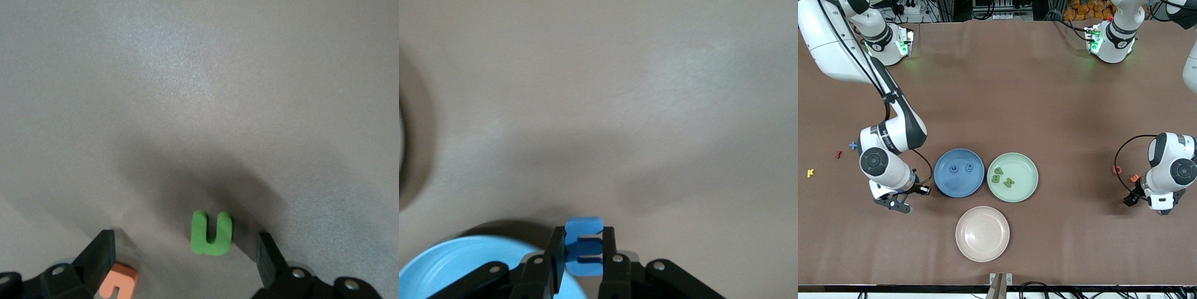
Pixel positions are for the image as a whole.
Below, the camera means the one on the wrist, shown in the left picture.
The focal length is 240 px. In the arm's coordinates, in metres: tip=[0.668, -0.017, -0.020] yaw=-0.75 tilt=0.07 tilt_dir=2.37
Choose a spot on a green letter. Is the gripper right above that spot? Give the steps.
Green letter: at (212, 248)
Where the gripper would land: (186, 243)
Offset right in the picture ≈ 0.018 m
Offset up in the picture ≈ 0.007 m (as if seen from straight overhead; perspective puts the point's pixel below the landing spot)
Picture right, in the arm's axes = (cos(yaw), sin(yaw)) = (cos(-0.75), sin(-0.75)) = (0.732, -0.682)
Picture up, in the arm's axes = (-sin(yaw), cos(yaw)) = (0.682, 0.732)
Move = offset right * picture right + offset up * picture up = 0.018 * (0.732, -0.682) + 0.007 * (0.682, 0.732) = (0.018, -0.007) m
New position = tip + move = (0.668, -0.017) + (0.018, -0.007) = (0.686, -0.024) m
Distance to move = sqrt(0.018^2 + (-0.007)^2) = 0.019 m
Lined up (within 0.02 m)? 0.019 < 0.02, so yes
